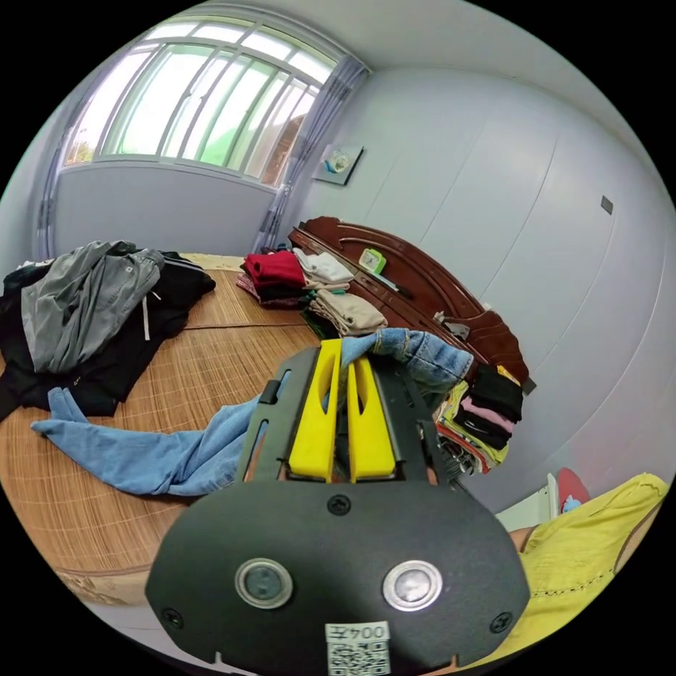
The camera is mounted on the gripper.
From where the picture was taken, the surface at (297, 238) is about 179.6 centimeters away.
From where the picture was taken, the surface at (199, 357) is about 58.7 centimeters away.
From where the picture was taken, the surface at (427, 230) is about 119.2 centimeters away.
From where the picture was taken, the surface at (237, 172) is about 146.5 centimeters away.
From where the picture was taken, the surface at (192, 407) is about 45.0 centimeters away.
